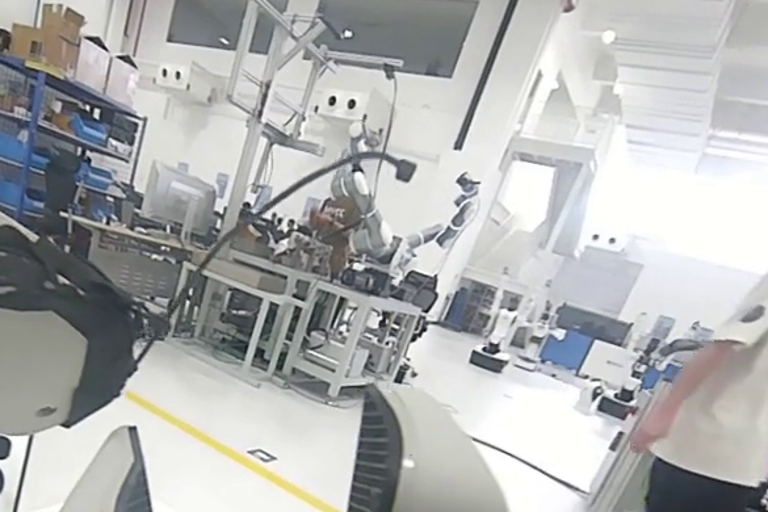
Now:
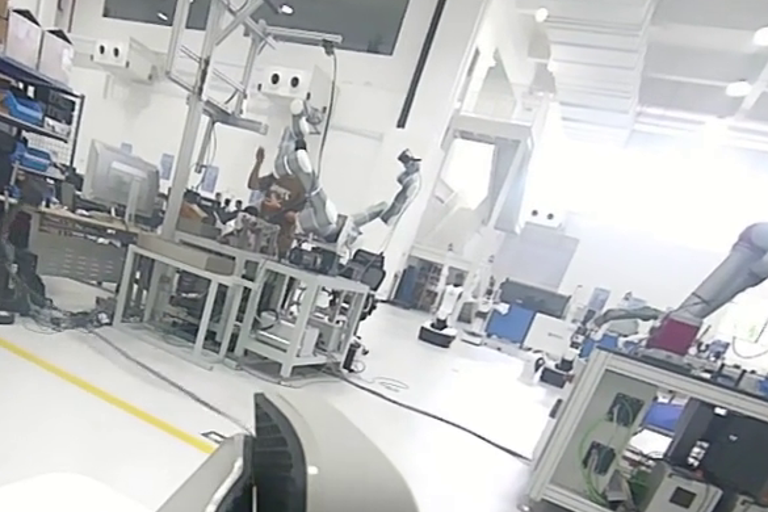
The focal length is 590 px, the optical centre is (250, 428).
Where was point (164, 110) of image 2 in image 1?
[222, 131]
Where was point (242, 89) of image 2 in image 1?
[300, 112]
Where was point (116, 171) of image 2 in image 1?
[174, 190]
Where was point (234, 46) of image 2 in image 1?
[295, 70]
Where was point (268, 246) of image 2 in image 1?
[320, 266]
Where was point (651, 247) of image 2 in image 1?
[723, 274]
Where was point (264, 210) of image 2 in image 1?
[317, 230]
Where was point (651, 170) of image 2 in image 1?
[725, 194]
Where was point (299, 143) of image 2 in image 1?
[357, 165]
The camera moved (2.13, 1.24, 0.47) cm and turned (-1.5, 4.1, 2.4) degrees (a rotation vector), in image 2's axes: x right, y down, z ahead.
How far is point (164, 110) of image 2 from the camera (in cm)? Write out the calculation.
Match in image 1: (222, 131)
Lens distortion: small
Corrected for the turn = (222, 131) rotated by (1.5, -4.1, -2.4) degrees = (166, 112)
Disparity in x = 166 − 164 = 2 px, too small to triangulate
Depth by eye ≈ 562.5 cm
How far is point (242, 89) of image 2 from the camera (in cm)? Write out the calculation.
Match in image 1: (300, 112)
Lens distortion: small
Corrected for the turn = (300, 112) rotated by (1.5, -4.1, -2.4) degrees = (244, 92)
Disparity in y = 92 − 89 = 3 px, too small to triangulate
Depth by eye ≈ 438.3 cm
